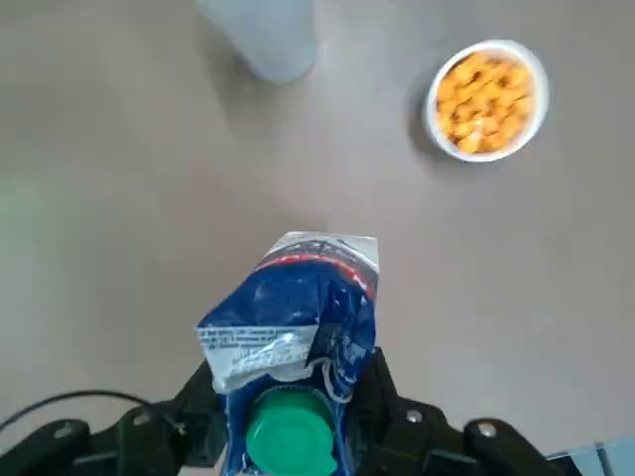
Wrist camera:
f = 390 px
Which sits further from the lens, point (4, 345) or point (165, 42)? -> point (4, 345)
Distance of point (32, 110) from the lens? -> about 0.463 metres
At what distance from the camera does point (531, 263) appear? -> about 0.490 metres
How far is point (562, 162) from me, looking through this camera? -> about 0.462 metres
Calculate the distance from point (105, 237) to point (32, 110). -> about 0.174 metres
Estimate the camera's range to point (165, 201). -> about 0.483 metres
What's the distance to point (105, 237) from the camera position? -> about 0.495 metres
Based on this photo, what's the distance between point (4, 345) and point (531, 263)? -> about 0.723 metres
